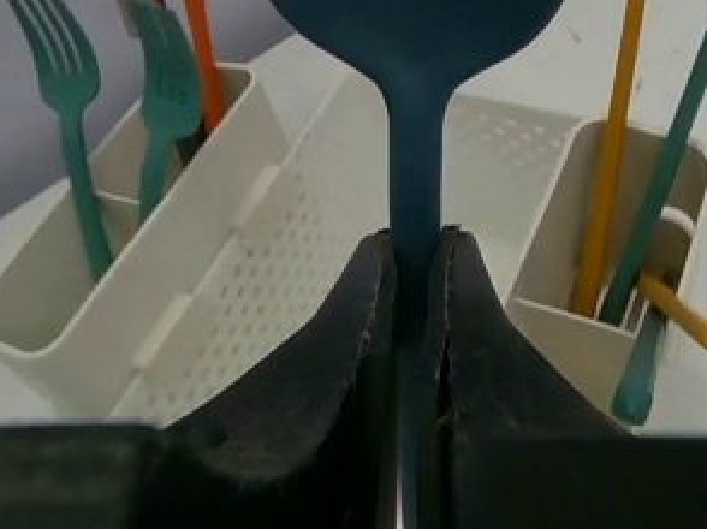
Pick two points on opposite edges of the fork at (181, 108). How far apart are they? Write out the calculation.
Physical size ~ 1.9 cm
Edges: (143, 110), (203, 107)
Apparent size = sqrt((203 - 143)**2 + (110 - 107)**2) = 60 px
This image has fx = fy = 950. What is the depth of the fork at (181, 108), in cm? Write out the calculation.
Depth = focal length * physical size / apparent size = 950 * 1.9 / 60 = 30.1 cm
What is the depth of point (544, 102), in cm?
49.2
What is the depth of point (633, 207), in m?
0.29
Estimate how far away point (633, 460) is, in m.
0.03
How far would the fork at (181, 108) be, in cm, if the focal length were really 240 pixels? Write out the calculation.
Depth = focal length * physical size / apparent size = 240 * 1.9 / 60 = 7.6 cm
